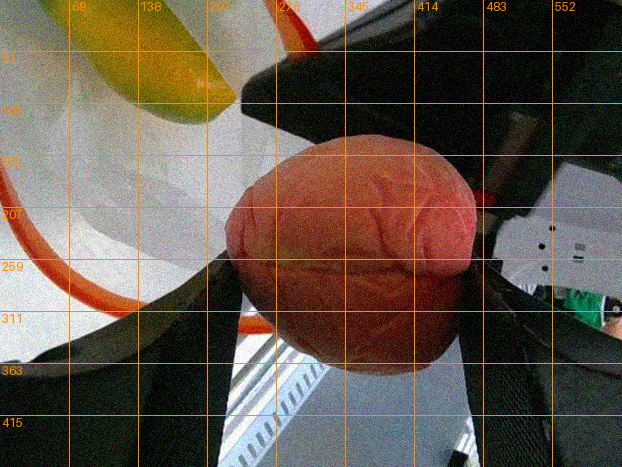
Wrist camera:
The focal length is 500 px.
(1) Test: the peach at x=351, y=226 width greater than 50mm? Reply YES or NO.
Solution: YES
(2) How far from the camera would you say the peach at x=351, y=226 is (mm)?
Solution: 111
